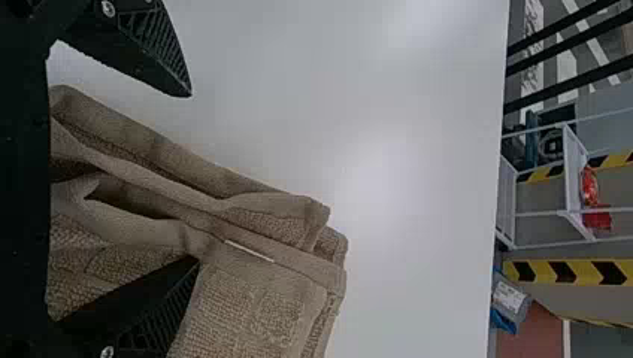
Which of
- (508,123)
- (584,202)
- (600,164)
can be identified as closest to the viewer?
(584,202)

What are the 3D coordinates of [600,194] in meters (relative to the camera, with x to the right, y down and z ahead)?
(1.513, 0.092, 1.738)

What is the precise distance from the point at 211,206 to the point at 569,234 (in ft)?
6.924

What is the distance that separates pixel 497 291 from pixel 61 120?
6.424ft

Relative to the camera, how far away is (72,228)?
0.152m

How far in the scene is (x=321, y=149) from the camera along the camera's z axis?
26.1 cm

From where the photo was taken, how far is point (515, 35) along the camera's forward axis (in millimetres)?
2930

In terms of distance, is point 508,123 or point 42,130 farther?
point 508,123

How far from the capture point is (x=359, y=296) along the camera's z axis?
0.250 meters

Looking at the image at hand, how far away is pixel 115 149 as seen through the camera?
170mm

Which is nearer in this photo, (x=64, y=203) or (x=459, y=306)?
(x=64, y=203)

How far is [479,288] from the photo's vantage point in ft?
1.137

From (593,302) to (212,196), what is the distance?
7.726ft

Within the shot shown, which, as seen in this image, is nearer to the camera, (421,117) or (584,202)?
(421,117)

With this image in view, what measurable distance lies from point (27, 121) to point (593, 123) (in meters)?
2.591

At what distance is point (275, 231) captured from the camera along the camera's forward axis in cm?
19.7

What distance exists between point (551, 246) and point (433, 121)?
184.1cm

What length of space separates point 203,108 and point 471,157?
322 millimetres

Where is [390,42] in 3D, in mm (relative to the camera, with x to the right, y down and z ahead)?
(75, -147, 351)

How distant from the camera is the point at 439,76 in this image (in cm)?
39.6

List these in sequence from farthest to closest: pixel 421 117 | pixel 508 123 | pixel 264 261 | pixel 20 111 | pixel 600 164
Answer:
1. pixel 508 123
2. pixel 600 164
3. pixel 421 117
4. pixel 264 261
5. pixel 20 111

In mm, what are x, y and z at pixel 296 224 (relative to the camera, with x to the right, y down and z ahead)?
(-16, 29, 202)

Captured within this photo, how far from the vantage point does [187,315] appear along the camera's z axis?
179mm
